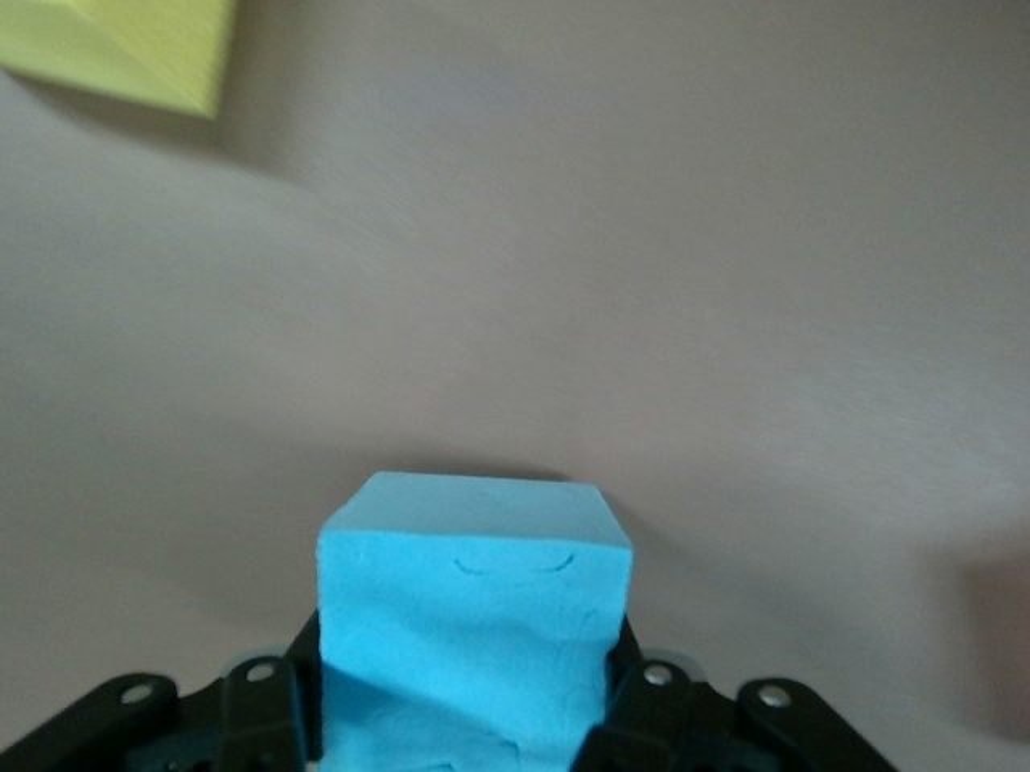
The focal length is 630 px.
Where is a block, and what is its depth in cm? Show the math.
Location: (473, 591)
Edges: (322, 622), (620, 622)
Apparent span = 620 - 322 = 298 px
True span ~ 5.7 cm
Distance from the camera = focal length * true span / apparent span = 630 * 5.7 / 298 = 12.1 cm
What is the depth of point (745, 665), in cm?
18.7
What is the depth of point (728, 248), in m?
0.181
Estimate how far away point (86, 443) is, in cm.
18.3
